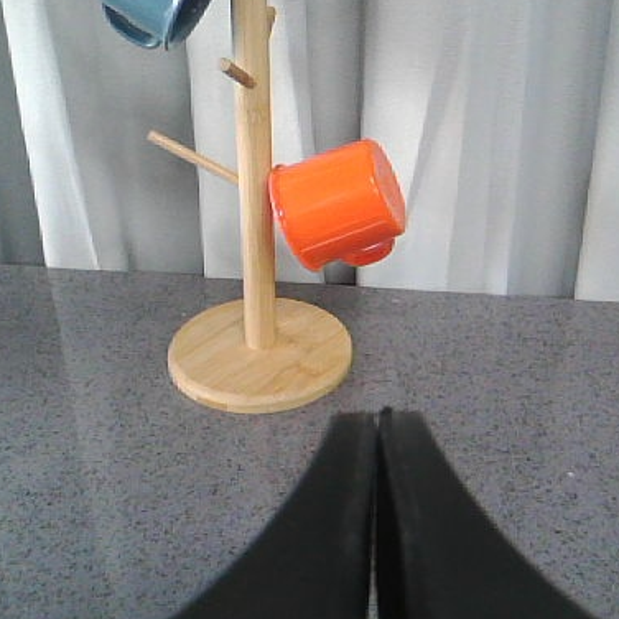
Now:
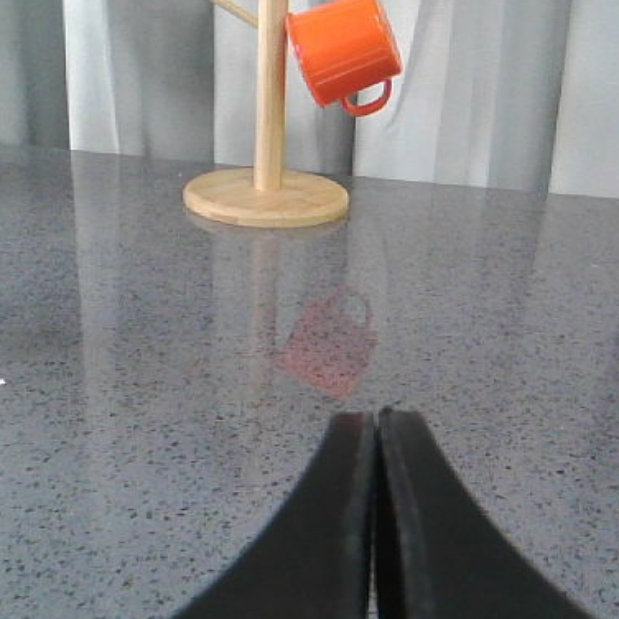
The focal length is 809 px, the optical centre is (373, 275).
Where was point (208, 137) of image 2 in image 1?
[196, 240]
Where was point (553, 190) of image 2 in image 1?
[581, 296]
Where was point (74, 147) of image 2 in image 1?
[50, 264]
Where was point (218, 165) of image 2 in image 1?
[208, 282]
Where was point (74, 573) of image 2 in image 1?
out of view
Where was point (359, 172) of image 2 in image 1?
[364, 282]
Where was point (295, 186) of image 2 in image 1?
[291, 336]
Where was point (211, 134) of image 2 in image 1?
[199, 240]
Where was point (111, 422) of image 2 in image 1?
out of view
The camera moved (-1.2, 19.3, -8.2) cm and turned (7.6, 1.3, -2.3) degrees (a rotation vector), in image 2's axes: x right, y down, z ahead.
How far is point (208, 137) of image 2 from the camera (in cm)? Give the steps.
Same point in image 1: (196, 240)
Lens distortion: small
Without the rotation = (196, 240) rotated by (-7.6, -1.3, 2.3) degrees = (176, 340)
Parallax in y = 340 - 137 = 203 px
Pixels from centre = 340 - 275 = 65 px
Depth = (focal length · move down - pixels from centre · move ahead) / parallax = (809 · 19.3 - 65 · (-8.2)) / 203 = (15613.7 - (-533)) / 203 = 16146.7 / 203 = 79.5 cm
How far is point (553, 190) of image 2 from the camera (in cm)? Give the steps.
Same point in image 1: (581, 296)
Lens distortion: small
Without the rotation = (581, 296) rotated by (-7.6, -1.3, 2.3) degrees = (561, 412)
Parallax in y = 412 - 190 = 222 px
Pixels from centre = 412 - 275 = 137 px
Depth = (focal length · move down - pixels from centre · move ahead) / parallax = (809 · 19.3 - 137 · (-8.2)) / 222 = (15613.7 - (-1123.4)) / 222 = 16737.1 / 222 = 75.4 cm
